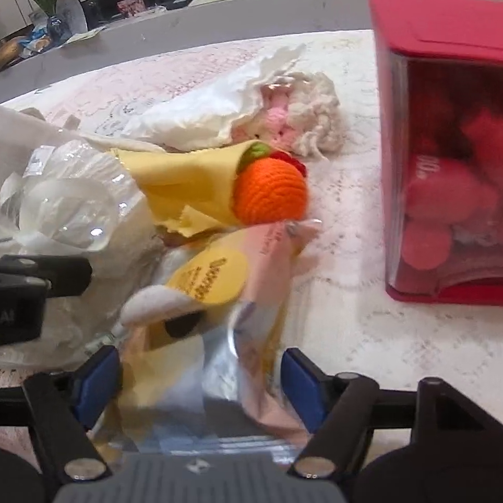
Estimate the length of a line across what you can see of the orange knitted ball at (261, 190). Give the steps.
Real span ≈ 3.7 cm
Endpoints: (232, 194), (307, 186)
Span in pixels = √((307 − 232)² + (194 − 186)²) = 75 px
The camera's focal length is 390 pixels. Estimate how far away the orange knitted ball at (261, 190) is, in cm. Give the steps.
Distance = focal length × real span ÷ span in pixels = 390 × 3.7 ÷ 75 = 19.2 cm
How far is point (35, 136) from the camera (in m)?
0.179
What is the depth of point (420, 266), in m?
0.142
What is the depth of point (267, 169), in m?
0.184
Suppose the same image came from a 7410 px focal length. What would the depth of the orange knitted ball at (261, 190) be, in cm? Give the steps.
Distance = focal length × real span ÷ span in pixels = 7410 × 3.7 ÷ 75 = 365.6 cm
